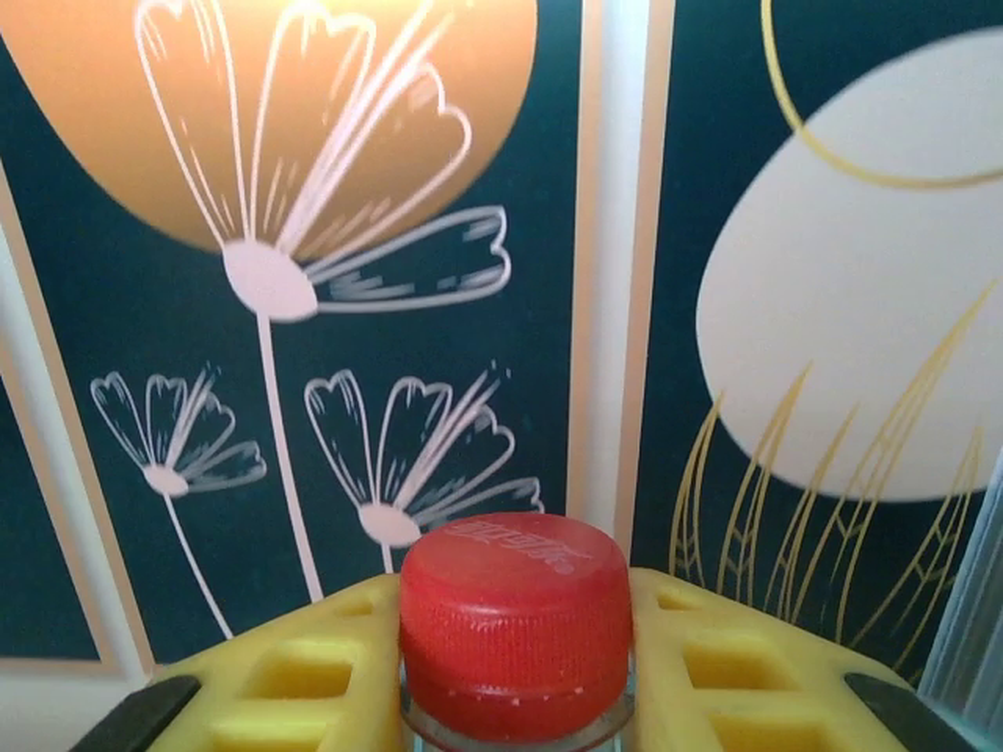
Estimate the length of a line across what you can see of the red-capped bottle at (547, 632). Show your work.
Real size ≈ 3.1 cm
Edge pixels: (401, 632), (632, 632)
Size in pixels = 632 - 401 = 231 px
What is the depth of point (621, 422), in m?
0.367
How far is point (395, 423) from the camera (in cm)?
37.6
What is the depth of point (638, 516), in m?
0.391
